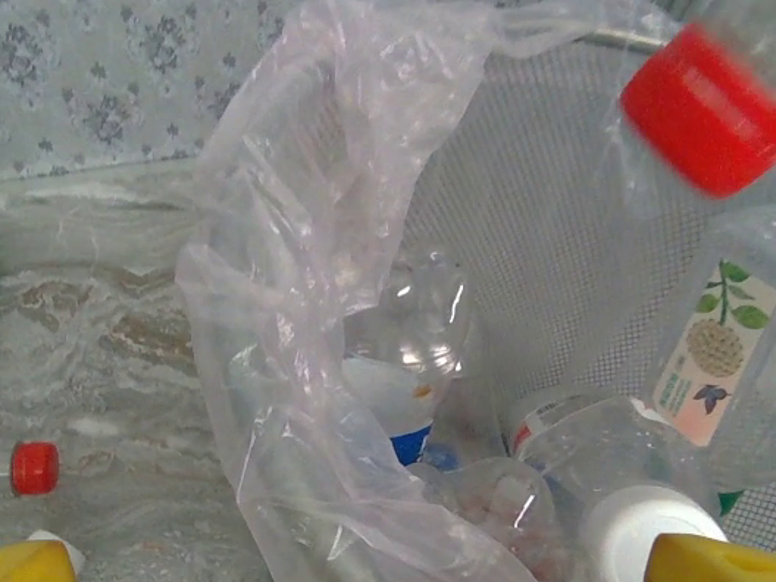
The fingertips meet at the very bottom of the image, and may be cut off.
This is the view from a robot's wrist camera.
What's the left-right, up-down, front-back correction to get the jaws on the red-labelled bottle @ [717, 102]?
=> 61 mm right, then 68 mm up, then 38 mm forward.
